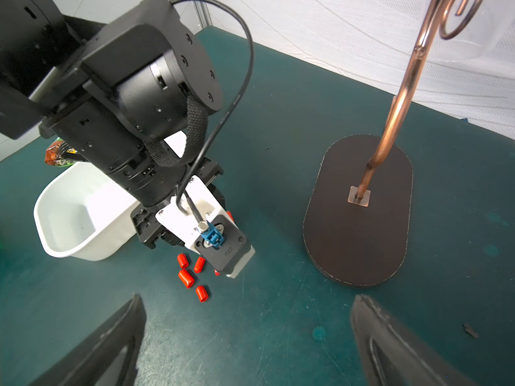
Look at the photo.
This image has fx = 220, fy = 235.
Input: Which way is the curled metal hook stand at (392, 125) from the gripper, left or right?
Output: right
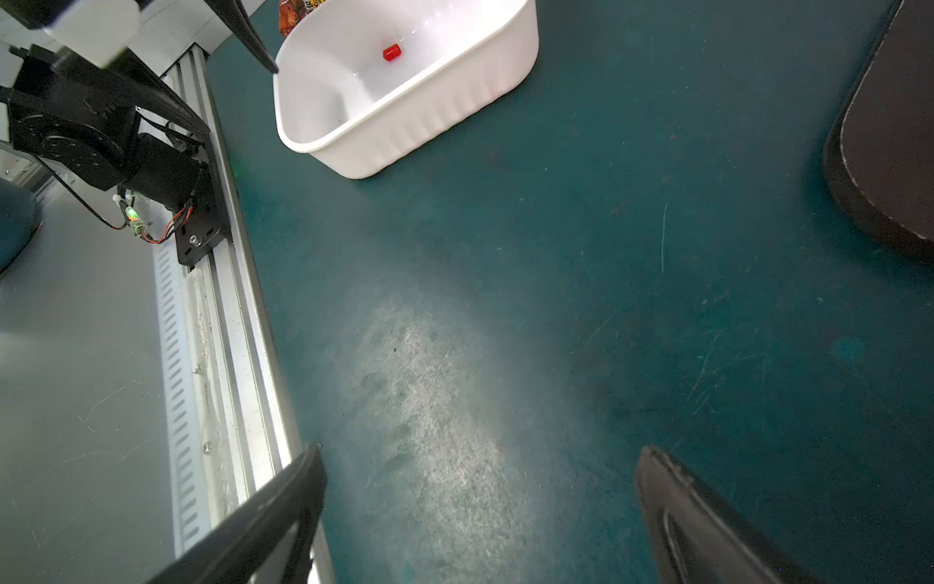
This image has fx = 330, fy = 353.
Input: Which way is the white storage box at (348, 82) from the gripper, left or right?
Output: left
